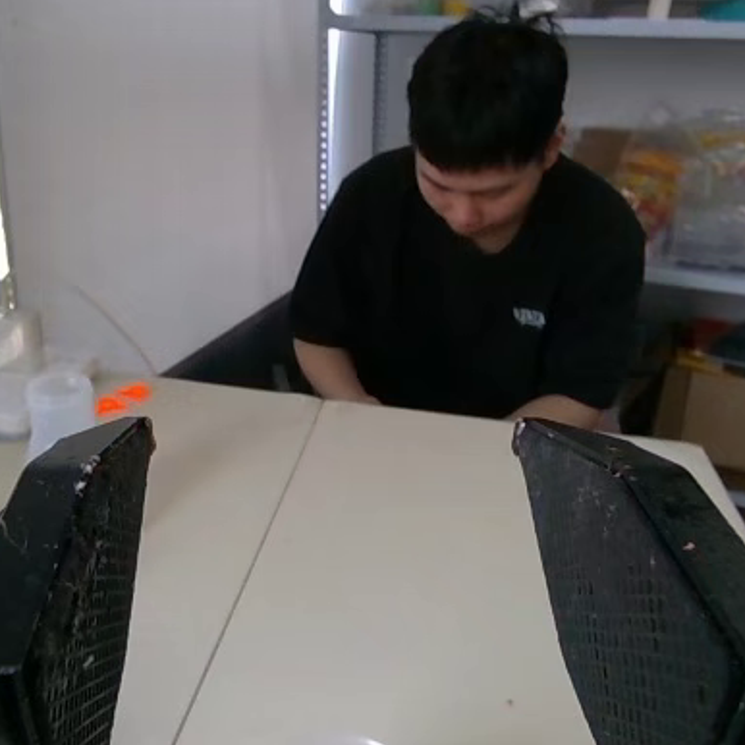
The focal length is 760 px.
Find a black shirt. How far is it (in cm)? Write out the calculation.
Location: (524, 331)
Endpoints: (299, 275), (640, 292)
Apparent size = √((640 - 299)² + (292 - 275)²) = 341 px
True size ≈ 46.3 cm
Distance = focal length · true size / apparent size = 760 · 46.3 / 341 = 103.2 cm
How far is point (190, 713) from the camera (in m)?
0.445
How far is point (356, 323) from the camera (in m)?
1.111
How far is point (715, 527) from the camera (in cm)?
7.0
